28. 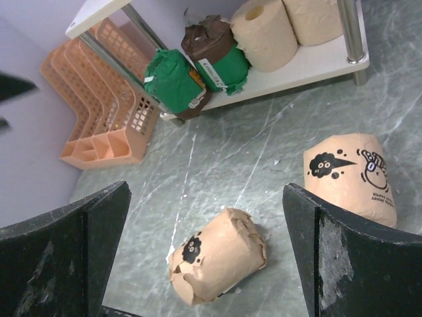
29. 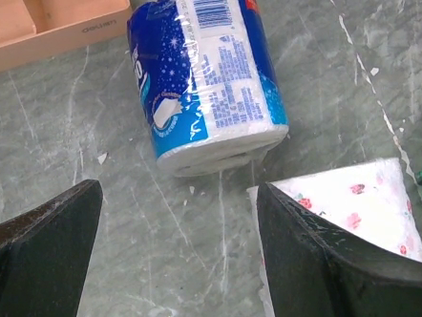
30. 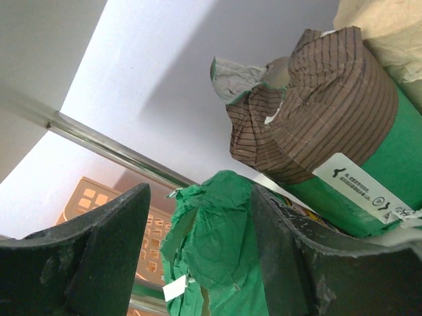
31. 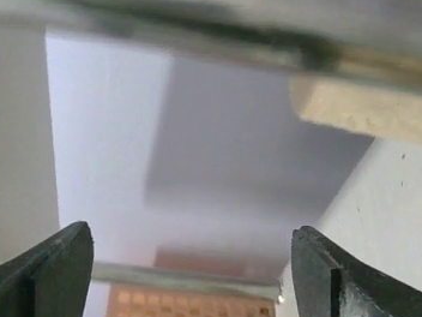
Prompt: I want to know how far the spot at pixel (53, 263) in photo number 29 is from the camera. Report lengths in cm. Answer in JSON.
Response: {"result_cm": 10.0}

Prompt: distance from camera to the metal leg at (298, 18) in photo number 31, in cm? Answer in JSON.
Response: {"result_cm": 10.1}

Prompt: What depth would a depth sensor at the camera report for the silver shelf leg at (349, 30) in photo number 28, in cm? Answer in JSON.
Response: {"result_cm": 40.9}

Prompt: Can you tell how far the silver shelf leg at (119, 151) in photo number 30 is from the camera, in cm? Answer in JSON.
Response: {"result_cm": 32.0}

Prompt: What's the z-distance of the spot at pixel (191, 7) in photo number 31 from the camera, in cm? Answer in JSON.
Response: {"result_cm": 9.8}

